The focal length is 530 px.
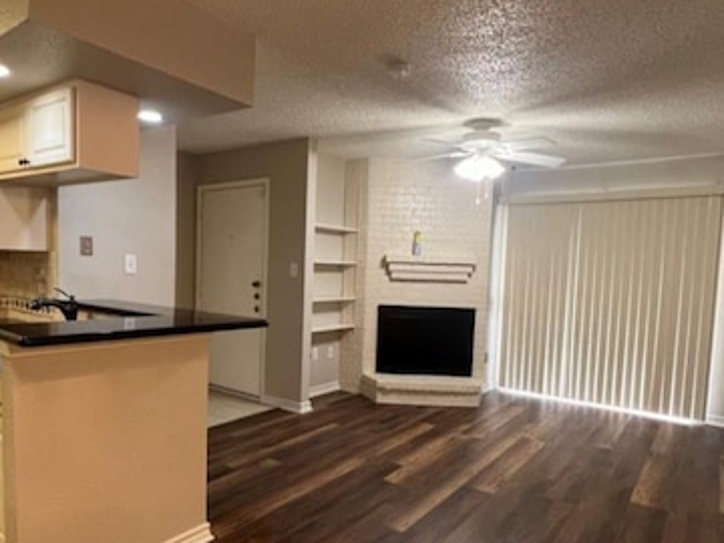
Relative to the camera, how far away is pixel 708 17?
7.95 ft

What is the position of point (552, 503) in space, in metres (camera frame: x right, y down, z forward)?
(1.09, 1.36, 3.10)

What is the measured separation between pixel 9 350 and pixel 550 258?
512 centimetres

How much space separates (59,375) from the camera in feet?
6.12

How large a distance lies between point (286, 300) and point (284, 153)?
1.31 metres

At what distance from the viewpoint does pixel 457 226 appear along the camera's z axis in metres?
5.51

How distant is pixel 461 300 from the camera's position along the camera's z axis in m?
5.48

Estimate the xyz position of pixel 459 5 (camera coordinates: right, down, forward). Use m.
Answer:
(0.39, -1.08, 2.32)

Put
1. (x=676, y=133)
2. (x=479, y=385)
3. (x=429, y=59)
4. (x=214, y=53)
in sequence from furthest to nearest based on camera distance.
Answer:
(x=479, y=385) > (x=676, y=133) > (x=429, y=59) > (x=214, y=53)

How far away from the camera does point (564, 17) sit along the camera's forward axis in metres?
2.42

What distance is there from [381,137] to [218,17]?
2.34m

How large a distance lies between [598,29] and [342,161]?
3.23 m

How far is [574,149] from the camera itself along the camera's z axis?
16.3 feet

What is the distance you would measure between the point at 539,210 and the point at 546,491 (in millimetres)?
3280

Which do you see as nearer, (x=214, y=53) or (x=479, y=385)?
(x=214, y=53)

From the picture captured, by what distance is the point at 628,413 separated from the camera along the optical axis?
17.2ft

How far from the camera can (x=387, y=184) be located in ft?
17.8

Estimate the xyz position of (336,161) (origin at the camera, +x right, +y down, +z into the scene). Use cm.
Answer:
(-28, -107, 542)

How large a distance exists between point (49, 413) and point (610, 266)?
5.05m

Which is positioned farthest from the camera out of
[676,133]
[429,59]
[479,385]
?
[479,385]

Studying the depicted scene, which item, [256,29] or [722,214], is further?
[722,214]

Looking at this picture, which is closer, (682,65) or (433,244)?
(682,65)

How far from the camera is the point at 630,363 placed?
5.33 metres
